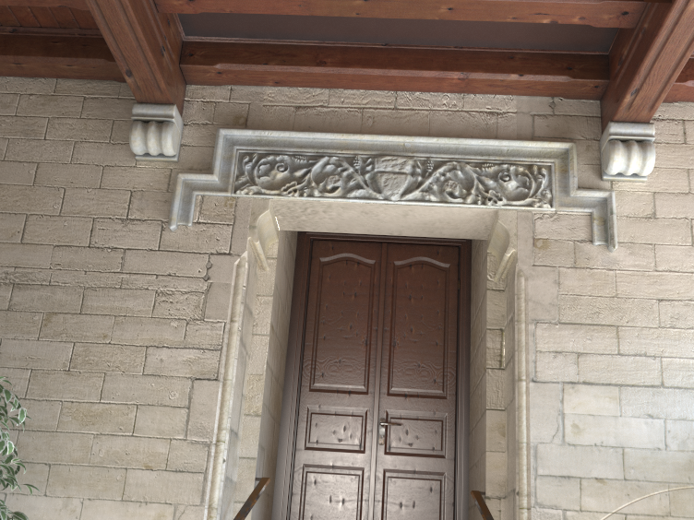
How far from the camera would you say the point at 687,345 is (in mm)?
3642

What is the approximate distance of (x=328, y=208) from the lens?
4026 mm

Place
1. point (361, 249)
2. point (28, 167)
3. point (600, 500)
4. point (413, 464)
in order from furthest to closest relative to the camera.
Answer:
1. point (361, 249)
2. point (413, 464)
3. point (28, 167)
4. point (600, 500)

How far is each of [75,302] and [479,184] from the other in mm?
1984

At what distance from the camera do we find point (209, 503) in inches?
137

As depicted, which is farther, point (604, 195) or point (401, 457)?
point (401, 457)

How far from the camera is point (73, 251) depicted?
390cm

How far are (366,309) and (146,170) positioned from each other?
165 centimetres

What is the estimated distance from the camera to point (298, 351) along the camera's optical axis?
4.89 metres

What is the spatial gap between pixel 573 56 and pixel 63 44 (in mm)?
2526

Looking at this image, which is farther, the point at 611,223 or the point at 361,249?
the point at 361,249

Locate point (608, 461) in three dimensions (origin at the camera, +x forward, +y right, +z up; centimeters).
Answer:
(348, 111, -86)

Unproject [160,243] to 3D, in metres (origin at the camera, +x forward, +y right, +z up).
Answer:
(3.90, -0.89, 0.08)

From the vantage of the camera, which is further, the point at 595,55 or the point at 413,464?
the point at 413,464

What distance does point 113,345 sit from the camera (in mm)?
3729

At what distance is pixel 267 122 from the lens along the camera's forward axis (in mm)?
4111

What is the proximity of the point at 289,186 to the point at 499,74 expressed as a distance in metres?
1.15

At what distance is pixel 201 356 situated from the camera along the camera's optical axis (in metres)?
3.70

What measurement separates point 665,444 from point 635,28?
1.80 m

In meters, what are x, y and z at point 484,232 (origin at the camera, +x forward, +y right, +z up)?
(4.18, 0.70, 0.14)

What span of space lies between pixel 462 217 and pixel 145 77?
1.64 m

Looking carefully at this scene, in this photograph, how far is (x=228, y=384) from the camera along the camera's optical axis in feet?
12.0

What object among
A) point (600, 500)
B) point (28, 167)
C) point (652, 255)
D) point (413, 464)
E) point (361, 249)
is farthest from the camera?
point (361, 249)
